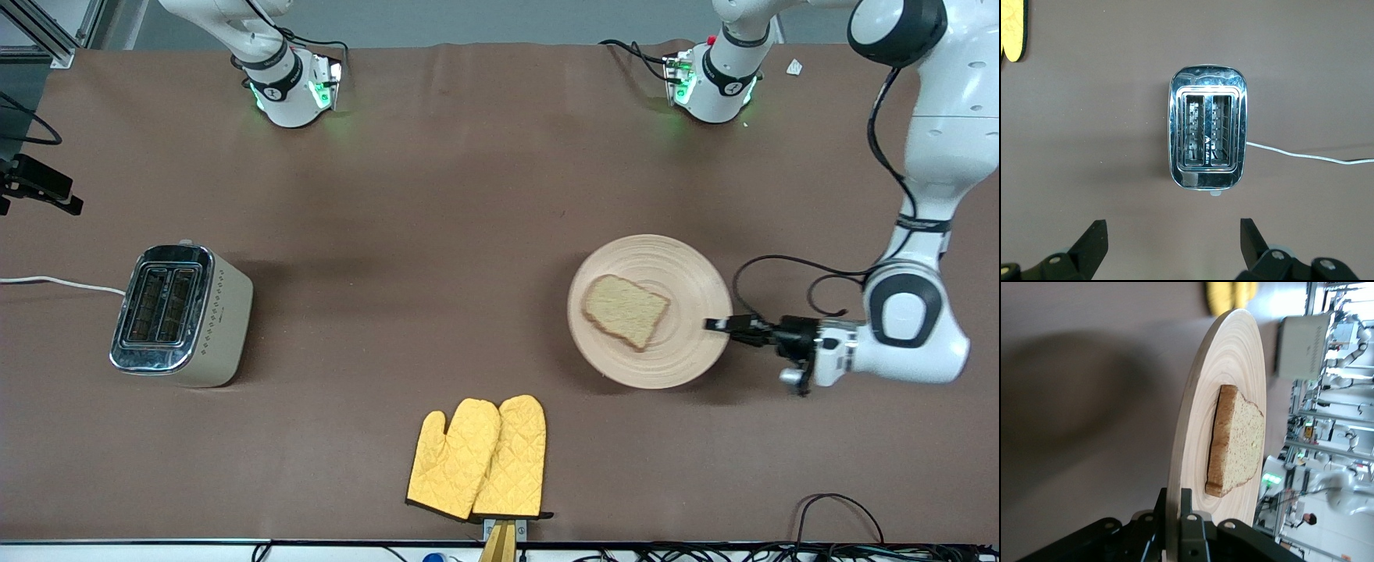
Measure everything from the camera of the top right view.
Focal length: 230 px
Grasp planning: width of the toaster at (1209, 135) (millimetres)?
151 millimetres
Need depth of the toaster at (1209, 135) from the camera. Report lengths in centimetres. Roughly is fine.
44 centimetres
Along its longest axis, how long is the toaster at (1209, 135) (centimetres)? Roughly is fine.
25 centimetres
